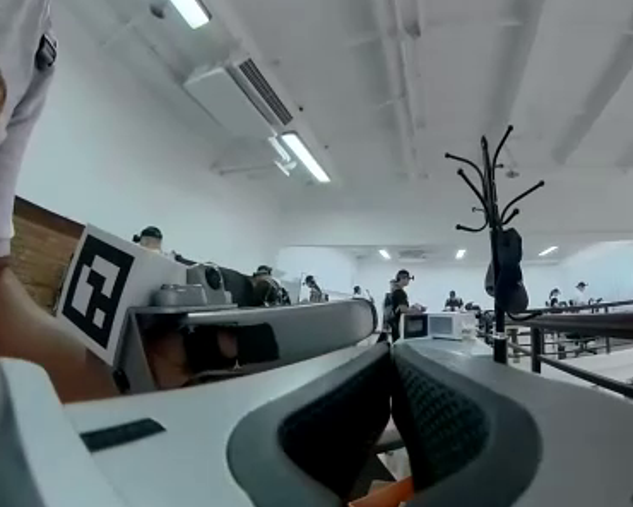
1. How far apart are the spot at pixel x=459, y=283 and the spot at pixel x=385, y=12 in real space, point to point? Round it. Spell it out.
four hundred ninety centimetres
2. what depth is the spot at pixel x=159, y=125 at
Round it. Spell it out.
three hundred twenty-two centimetres
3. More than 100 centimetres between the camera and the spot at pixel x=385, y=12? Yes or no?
yes
